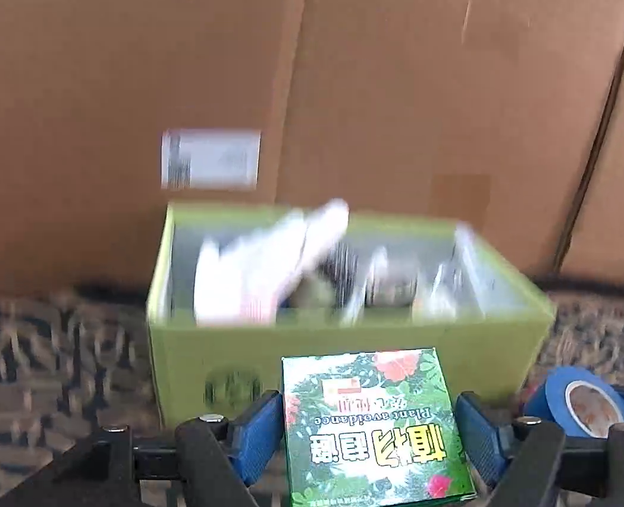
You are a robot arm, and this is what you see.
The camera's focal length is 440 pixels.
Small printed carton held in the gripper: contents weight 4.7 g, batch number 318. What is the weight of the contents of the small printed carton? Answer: 4.7 g
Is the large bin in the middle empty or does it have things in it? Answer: It has several things in it.
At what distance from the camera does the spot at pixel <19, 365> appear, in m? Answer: 0.279 m
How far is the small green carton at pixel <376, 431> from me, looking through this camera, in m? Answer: 0.125 m
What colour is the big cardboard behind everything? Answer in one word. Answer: Brown
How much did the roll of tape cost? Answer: The photo can't tell us what the tape cost.
